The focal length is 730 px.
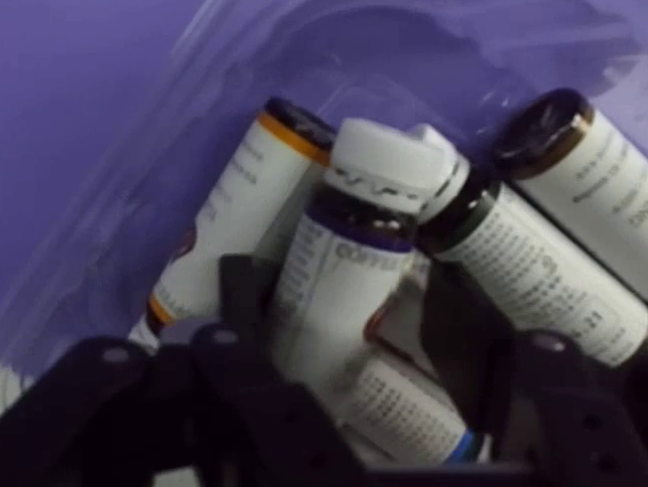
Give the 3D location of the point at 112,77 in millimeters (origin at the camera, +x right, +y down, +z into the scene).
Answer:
(-52, -41, 172)

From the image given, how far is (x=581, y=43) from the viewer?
7.29 inches

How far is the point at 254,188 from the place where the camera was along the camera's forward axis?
0.158 metres

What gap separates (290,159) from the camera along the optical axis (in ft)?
0.514

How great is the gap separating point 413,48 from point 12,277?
0.394ft

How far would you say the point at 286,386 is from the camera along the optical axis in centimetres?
10.5

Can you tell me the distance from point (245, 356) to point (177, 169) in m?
0.077

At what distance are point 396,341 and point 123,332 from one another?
0.074 meters

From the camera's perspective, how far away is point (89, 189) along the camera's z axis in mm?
182

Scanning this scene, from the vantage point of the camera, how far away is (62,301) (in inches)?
7.58

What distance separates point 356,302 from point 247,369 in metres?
0.047

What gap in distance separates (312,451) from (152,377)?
38mm

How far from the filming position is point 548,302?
18.1 cm

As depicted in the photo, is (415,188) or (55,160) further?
(55,160)

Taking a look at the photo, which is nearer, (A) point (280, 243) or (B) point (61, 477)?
(B) point (61, 477)

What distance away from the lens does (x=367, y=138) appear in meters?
0.150

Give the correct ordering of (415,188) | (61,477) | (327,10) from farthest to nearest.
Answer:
(327,10) > (415,188) > (61,477)

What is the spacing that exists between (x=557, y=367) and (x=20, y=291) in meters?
0.136

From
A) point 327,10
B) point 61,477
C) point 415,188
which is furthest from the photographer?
point 327,10

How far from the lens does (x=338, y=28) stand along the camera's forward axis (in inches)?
6.94

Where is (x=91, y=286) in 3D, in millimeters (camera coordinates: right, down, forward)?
(-63, 12, 192)

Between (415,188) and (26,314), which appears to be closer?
(415,188)

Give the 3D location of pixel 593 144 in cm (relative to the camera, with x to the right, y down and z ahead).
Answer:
(6.0, -2.2, 17.5)
